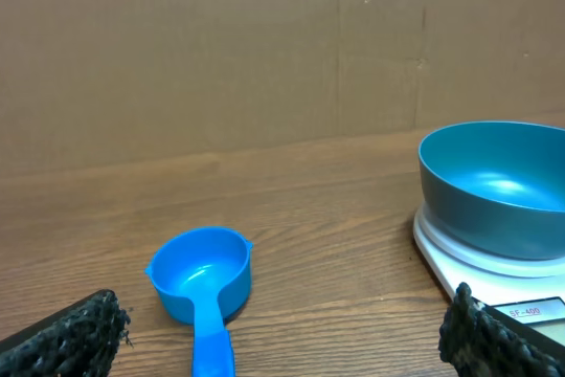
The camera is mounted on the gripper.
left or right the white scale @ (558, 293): right
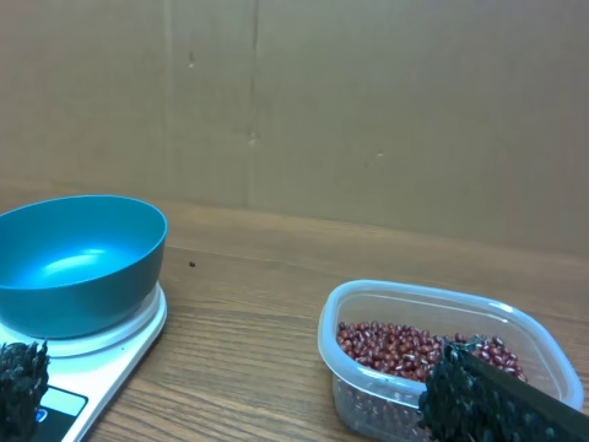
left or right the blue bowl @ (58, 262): left
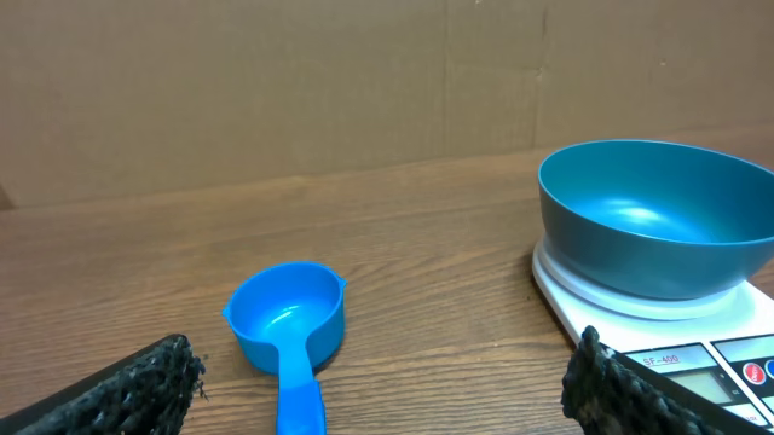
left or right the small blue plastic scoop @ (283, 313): left
